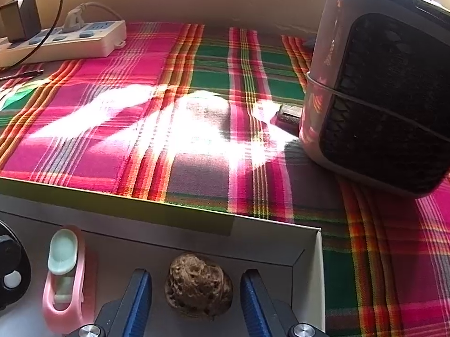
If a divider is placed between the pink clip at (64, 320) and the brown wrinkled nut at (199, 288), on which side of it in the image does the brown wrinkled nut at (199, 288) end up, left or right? Right
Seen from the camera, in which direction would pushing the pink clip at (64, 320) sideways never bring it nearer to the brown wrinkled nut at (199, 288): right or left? Left
